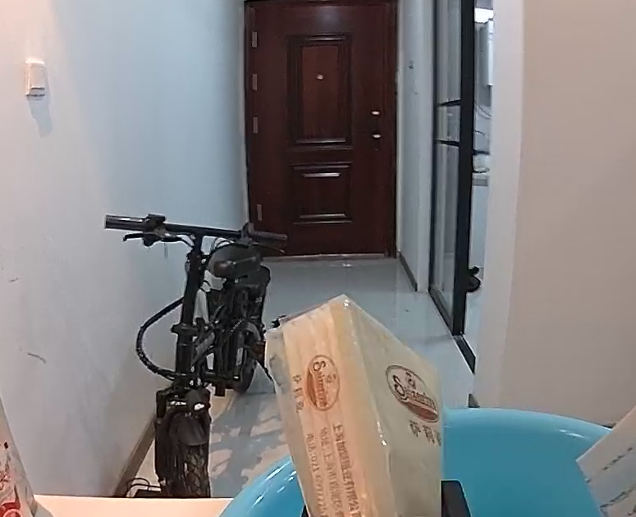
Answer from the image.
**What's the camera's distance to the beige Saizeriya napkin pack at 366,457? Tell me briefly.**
Close to 0.3 feet.

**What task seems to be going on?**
Moving a wrapped pack at a blue tub

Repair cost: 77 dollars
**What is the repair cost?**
The repair cost is 77 dollars.

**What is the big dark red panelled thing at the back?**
A closed door

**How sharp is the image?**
It is somewhat soft and grainy, but the main objects are clear.

